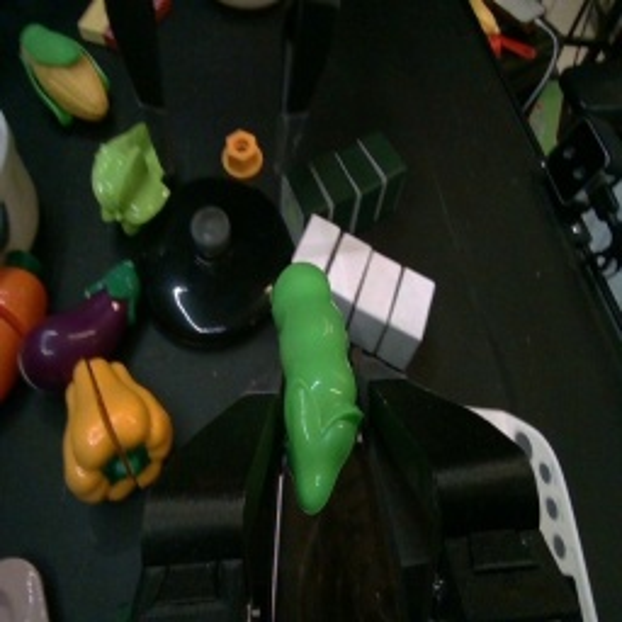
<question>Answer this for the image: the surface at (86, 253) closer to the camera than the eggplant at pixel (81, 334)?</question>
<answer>No</answer>
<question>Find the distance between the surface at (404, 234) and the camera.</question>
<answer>Approx. 34.6 cm</answer>
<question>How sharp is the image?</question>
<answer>Slightly soft and grainy</answer>
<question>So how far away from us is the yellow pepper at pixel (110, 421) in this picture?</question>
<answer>Approx. 19.6 cm</answer>
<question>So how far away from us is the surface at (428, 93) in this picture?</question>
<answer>Approx. 42.6 cm</answer>
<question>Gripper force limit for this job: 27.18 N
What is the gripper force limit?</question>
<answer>27.18 N</answer>
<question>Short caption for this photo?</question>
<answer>Toy vegetables and blocks on a dark table</answer>
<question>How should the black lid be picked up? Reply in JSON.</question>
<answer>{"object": "black lid", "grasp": "pinch the central knob from above", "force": "gentle"}</answer>
